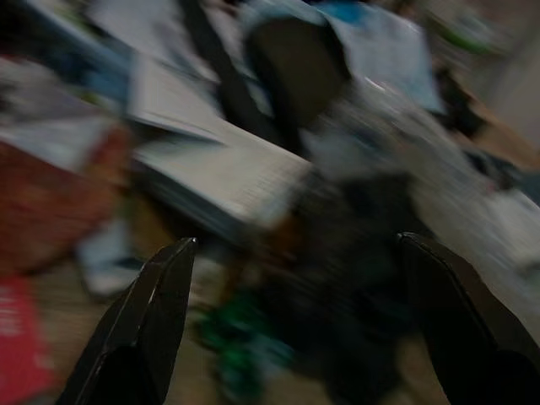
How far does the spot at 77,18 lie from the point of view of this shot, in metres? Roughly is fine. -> 0.26 m.
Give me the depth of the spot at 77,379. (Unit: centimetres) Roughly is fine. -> 6 cm.
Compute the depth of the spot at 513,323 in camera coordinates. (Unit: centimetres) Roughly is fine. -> 7 cm.
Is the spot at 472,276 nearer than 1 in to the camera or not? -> No.
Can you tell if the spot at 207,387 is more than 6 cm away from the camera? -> Yes.
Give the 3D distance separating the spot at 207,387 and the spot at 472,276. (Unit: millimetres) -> 121 mm.
